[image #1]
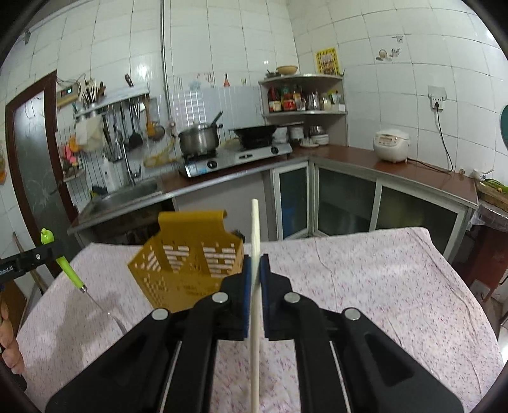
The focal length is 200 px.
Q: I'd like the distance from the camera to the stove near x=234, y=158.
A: around 1.083 m
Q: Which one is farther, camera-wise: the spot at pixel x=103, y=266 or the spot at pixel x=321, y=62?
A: the spot at pixel x=321, y=62
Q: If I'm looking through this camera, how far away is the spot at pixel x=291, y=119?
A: around 1.697 m
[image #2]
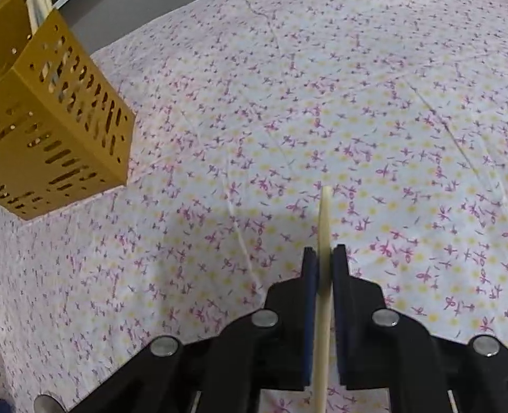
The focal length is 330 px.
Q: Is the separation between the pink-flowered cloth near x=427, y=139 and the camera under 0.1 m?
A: nope
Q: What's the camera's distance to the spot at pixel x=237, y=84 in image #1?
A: around 1.418 m
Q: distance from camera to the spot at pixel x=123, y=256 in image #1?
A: around 0.438 m
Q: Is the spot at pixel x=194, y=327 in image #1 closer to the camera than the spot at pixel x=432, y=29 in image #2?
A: yep
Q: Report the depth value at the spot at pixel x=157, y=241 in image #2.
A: around 0.213 m
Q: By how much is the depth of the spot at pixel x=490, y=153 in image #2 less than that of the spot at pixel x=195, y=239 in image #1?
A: 0.112 m
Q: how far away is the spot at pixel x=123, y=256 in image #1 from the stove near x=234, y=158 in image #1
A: around 0.807 m
